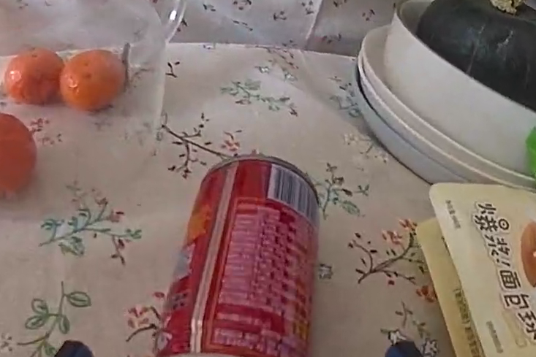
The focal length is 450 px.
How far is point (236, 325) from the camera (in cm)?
12.6
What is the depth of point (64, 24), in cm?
17.1
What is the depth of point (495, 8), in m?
0.21
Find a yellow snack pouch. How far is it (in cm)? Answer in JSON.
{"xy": [520, 278], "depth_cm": 15.8}
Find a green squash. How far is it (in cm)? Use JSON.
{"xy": [494, 44], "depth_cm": 20.1}
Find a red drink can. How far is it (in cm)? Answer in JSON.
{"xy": [242, 278], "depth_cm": 13.6}
